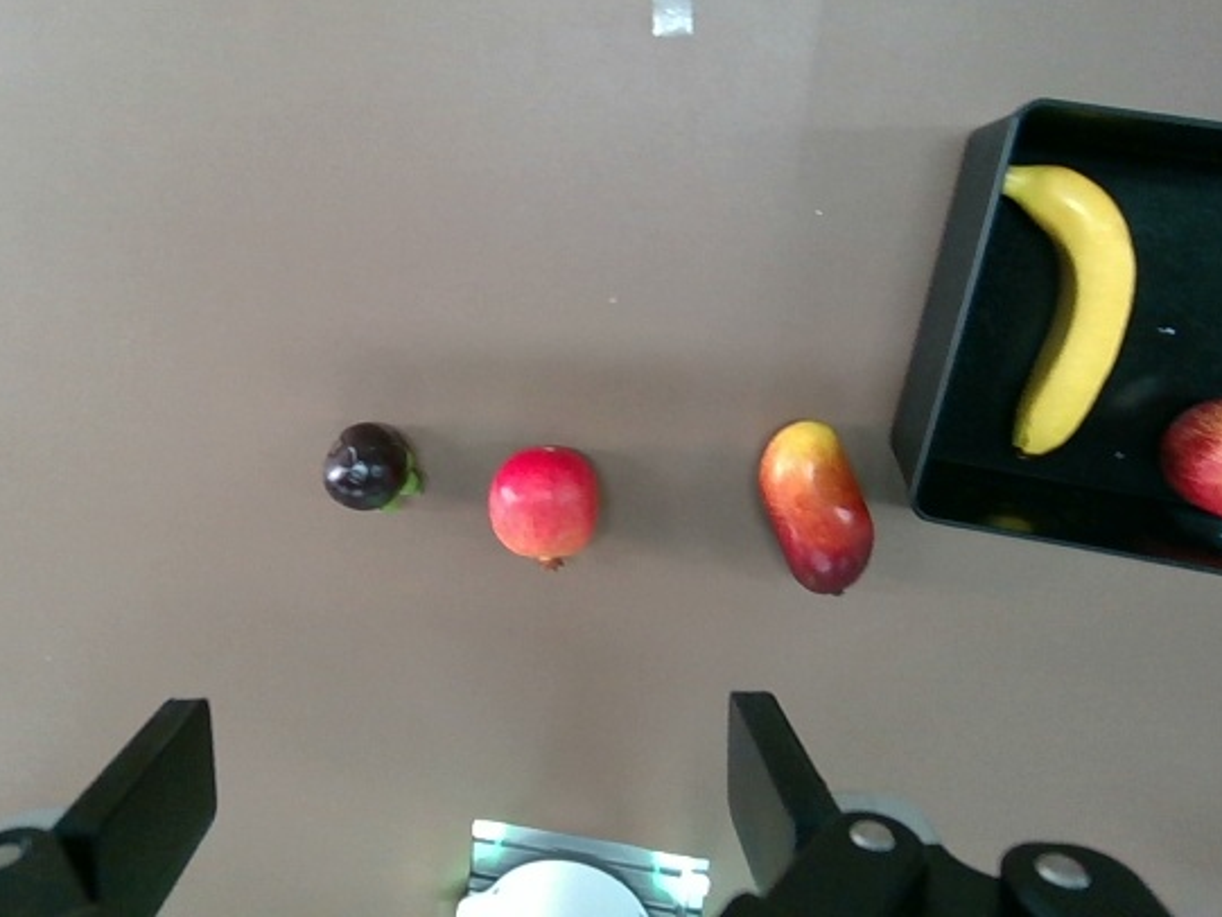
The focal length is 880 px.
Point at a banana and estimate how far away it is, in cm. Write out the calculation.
Pixel: (1078, 297)
Endpoints: (1067, 168), (1077, 430)
Apparent span = √((1077 − 1067)² + (430 − 168)²) = 262 px
Actual span ≈ 16.3 cm
Depth = focal length × actual span / apparent span = 880 × 16.3 / 262 = 54.7 cm
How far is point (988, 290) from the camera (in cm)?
57.1
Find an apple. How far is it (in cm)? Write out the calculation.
Pixel: (1207, 457)
Endpoints: (1203, 403), (1203, 511)
Apparent span = 511 − 403 = 108 px
Actual span ≈ 6.7 cm
Depth = focal length × actual span / apparent span = 880 × 6.7 / 108 = 54.6 cm
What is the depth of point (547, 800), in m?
0.719
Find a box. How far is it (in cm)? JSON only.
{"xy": [943, 367], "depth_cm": 51.6}
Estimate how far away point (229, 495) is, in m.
0.694
